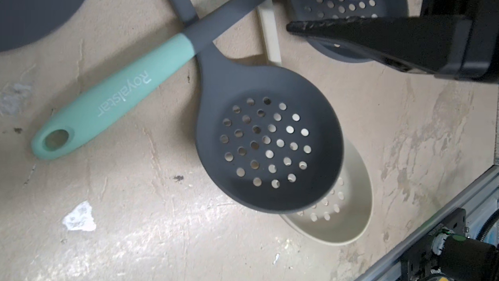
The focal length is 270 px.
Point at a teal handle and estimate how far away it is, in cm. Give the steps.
Position in the image: (97, 109)
Edges: (35, 154), (189, 40)
Apparent size = √((189 − 35)² + (154 − 40)²) = 192 px
Actual size ≈ 10.2 cm
Depth = focal length × actual size / apparent size = 270 × 10.2 / 192 = 14.3 cm
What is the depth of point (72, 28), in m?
0.144
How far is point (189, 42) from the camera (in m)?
0.162
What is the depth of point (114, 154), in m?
0.163
